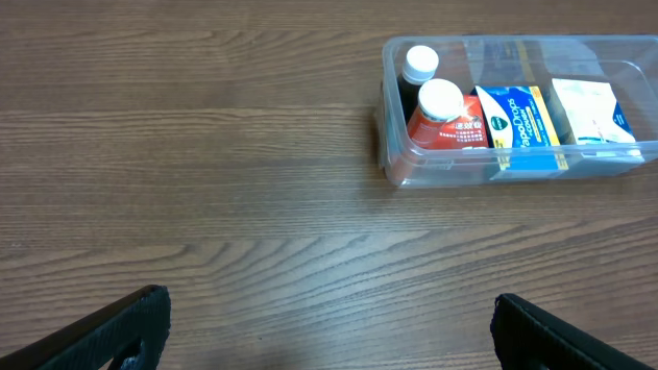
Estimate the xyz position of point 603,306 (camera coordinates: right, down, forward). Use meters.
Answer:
(0.284, 0.126, 0.346)

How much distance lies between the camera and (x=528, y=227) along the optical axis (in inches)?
14.66

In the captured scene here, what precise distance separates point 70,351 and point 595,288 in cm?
44.7

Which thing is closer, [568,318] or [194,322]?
[194,322]

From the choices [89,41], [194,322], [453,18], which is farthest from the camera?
[453,18]

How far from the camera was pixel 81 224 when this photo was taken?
33.5 cm

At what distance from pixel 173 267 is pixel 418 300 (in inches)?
9.50

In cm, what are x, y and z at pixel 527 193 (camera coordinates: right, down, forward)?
(22.9, 1.0, 38.9)

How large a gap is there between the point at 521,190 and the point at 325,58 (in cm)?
28.8

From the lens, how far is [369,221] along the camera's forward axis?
360 millimetres

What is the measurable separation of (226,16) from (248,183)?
0.814 feet

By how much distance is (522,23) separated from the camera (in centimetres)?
49.4

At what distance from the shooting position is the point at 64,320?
0.991ft

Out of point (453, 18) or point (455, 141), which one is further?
point (453, 18)

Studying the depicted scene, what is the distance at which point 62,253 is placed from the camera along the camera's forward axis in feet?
1.059

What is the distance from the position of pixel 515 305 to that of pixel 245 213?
11.81 inches

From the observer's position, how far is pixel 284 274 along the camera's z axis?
333 mm

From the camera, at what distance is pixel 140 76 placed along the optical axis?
1.331 ft

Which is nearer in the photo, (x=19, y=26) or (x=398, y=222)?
(x=398, y=222)

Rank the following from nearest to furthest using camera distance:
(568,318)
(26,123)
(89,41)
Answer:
(568,318) → (26,123) → (89,41)

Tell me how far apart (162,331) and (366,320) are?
260mm

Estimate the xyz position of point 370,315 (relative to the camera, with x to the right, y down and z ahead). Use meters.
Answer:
(0.040, 0.125, 0.325)

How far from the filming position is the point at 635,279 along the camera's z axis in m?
0.360
